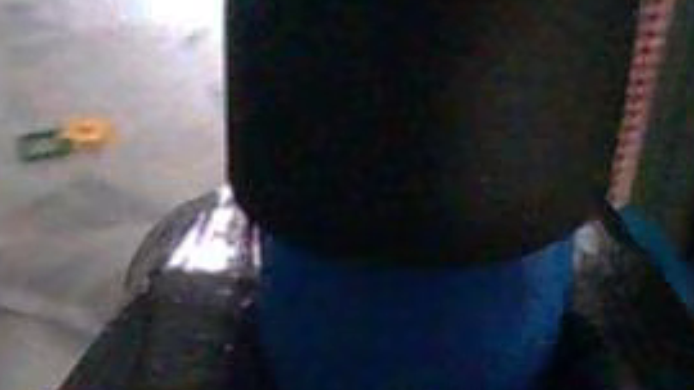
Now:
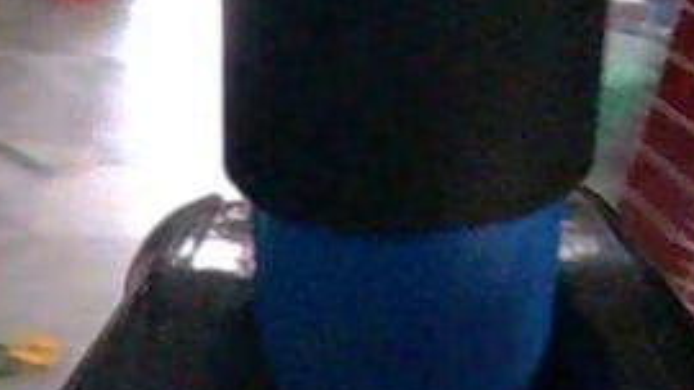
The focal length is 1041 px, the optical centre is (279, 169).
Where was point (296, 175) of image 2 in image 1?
on the gripper
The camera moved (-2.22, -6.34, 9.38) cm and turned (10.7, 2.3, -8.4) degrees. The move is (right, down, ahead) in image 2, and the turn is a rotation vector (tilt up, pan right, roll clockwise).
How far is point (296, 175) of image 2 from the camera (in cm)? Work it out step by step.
Match in image 1: it moves with the camera, so can't triangulate
Depth ≈ 6.0 cm
